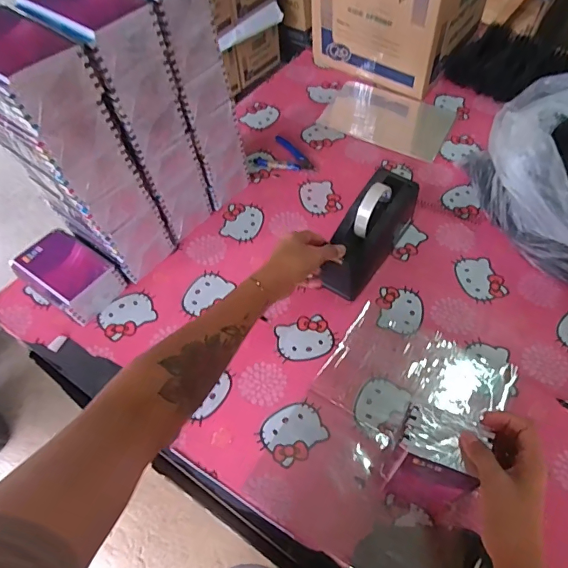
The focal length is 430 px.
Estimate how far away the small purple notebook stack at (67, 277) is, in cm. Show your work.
Edge pixels: (30, 245), (108, 305)
True size ~ 14.7 cm
Apparent size = sqrt((108 - 30)**2 + (305 - 245)**2) = 98 px
Depth = focal length * true size / apparent size = 430 * 14.7 / 98 = 64.5 cm
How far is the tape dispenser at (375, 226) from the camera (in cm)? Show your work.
Edge pixels: (403, 176), (332, 291)
True size ~ 21.1 cm
Apparent size = sqrt((403 - 332)**2 + (291 - 176)**2) = 135 px
Depth = focal length * true size / apparent size = 430 * 21.1 / 135 = 67.2 cm
